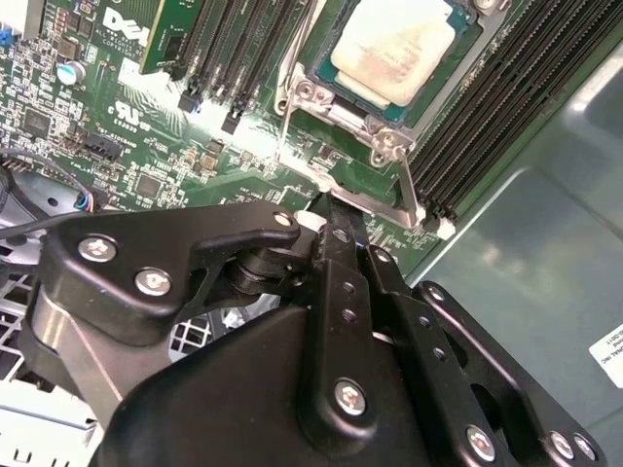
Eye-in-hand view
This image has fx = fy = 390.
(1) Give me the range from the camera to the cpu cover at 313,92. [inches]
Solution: Somewhere near 6.9 inches.
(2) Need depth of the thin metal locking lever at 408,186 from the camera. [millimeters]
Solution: 194 millimeters from the camera.
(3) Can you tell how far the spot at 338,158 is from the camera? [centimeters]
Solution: Depth: 20.1 centimeters.
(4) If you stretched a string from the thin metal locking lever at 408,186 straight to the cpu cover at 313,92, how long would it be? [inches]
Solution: 2.6 inches
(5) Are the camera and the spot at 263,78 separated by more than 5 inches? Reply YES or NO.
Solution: YES
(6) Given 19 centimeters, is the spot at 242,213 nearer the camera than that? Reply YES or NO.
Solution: YES
